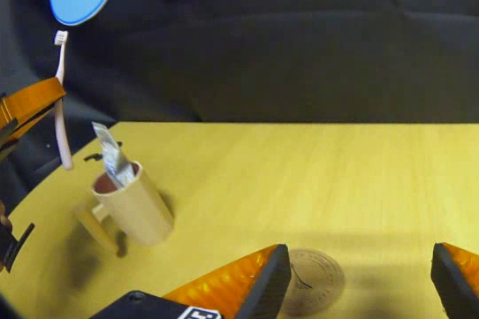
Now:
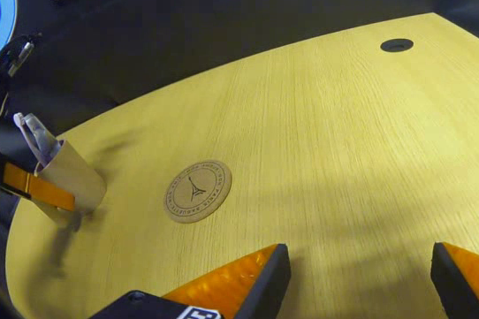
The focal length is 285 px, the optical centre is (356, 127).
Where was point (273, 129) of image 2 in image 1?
[390, 232]
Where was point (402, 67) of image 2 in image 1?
out of view
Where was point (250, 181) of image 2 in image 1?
[358, 288]
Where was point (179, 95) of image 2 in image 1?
[278, 143]
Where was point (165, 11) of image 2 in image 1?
[291, 48]
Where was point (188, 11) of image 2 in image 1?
[317, 58]
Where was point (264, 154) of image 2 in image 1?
[378, 260]
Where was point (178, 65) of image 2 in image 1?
[284, 108]
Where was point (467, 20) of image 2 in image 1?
out of view
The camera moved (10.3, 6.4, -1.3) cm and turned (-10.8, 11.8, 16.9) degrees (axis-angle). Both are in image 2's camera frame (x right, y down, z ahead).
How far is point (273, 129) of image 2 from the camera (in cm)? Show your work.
Same point in image 1: (390, 232)
Lens distortion: too large to triangulate
Depth ≈ 33.4 cm
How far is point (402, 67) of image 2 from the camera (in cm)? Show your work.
Same point in image 1: out of view, so can't triangulate
Depth ≈ 39.1 cm
